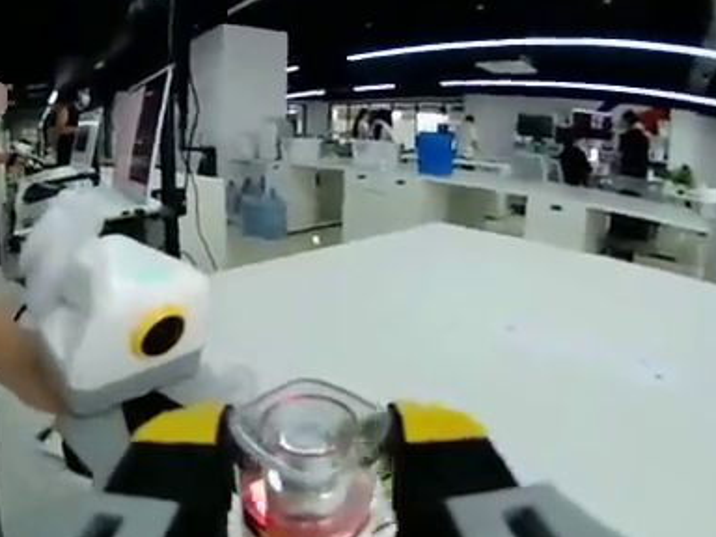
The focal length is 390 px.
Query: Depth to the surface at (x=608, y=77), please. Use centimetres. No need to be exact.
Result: approximately 383 centimetres
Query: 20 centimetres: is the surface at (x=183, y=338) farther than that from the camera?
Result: no
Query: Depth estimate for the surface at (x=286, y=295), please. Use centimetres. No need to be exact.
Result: approximately 61 centimetres
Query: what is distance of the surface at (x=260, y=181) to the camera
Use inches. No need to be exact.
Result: approximately 156 inches
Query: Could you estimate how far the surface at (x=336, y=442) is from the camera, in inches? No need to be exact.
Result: approximately 4 inches
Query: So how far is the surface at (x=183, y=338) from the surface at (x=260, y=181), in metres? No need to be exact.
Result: approximately 4.04 metres
